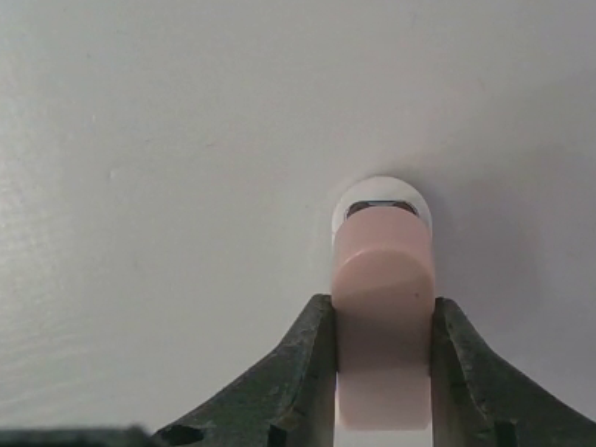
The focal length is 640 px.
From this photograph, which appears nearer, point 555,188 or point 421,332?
point 421,332

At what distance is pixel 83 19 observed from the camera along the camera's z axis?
0.168 meters

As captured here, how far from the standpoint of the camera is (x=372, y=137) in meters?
0.174

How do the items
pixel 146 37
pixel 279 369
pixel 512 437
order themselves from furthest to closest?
1. pixel 146 37
2. pixel 279 369
3. pixel 512 437

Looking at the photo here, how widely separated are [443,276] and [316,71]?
0.225 feet

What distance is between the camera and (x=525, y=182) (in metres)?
0.176

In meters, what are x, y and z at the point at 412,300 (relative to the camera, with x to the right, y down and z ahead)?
(0.026, 0.017, 0.140)

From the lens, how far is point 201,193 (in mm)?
178

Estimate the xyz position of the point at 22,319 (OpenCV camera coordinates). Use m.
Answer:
(-0.075, 0.027, 0.188)

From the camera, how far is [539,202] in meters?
0.177

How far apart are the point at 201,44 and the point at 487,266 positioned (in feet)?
0.328

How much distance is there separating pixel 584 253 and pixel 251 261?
99 mm

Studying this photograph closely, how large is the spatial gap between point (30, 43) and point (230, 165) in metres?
0.057

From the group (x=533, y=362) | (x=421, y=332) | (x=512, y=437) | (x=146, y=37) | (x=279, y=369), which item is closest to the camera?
(x=512, y=437)

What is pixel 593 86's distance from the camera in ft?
0.554

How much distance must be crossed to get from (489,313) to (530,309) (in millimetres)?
13

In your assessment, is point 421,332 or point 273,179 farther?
point 273,179

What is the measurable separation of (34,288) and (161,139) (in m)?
0.055

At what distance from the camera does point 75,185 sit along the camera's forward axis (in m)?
0.178

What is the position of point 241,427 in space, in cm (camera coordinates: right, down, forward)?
(-0.7, 2.5, 7.9)

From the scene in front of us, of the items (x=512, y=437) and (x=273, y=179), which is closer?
(x=512, y=437)

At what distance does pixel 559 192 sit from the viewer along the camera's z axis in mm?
176

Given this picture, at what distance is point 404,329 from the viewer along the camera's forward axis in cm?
14.2
